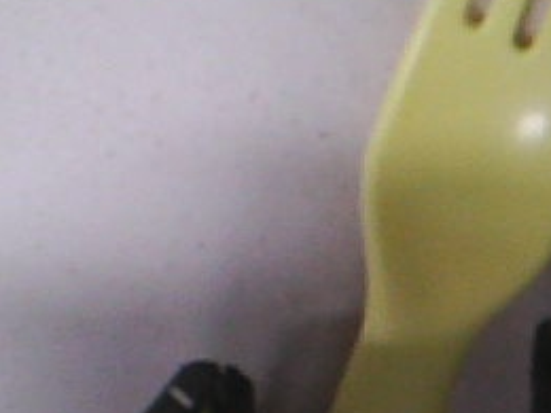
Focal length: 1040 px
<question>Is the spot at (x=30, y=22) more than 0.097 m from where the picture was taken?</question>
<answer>Yes.</answer>
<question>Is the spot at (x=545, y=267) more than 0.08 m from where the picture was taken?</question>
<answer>Yes.</answer>
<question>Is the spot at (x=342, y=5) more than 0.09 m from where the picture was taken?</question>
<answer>Yes.</answer>
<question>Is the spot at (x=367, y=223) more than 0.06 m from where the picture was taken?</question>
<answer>Yes.</answer>
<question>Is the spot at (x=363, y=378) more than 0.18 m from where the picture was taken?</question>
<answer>No.</answer>
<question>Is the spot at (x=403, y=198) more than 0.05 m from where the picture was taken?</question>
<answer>Yes.</answer>
